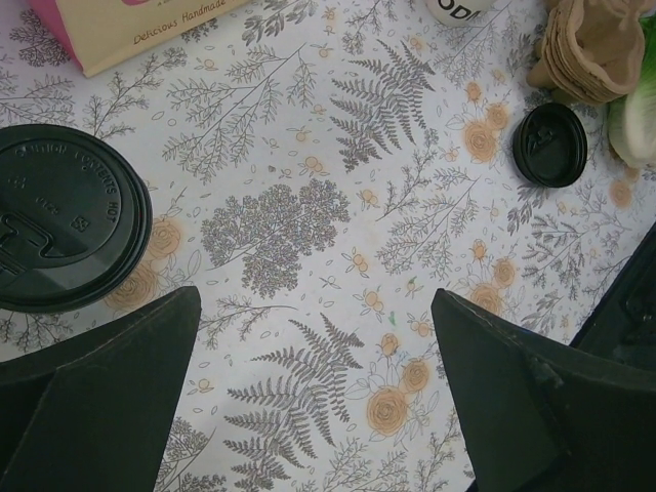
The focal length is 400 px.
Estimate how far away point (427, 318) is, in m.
0.38
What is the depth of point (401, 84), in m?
0.40
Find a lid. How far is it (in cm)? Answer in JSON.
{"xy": [76, 214], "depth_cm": 18.4}
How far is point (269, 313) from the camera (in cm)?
32.7
